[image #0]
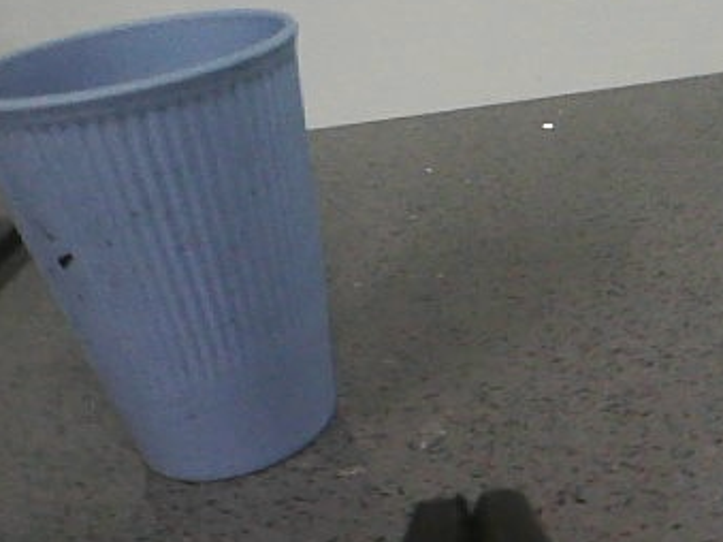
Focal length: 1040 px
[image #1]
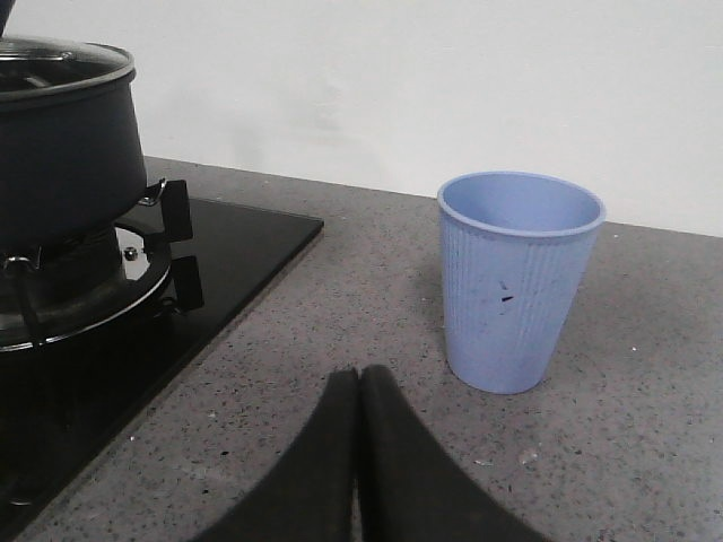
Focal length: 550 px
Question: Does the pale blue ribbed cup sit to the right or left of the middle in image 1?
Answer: right

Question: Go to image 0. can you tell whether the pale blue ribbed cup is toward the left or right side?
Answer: left

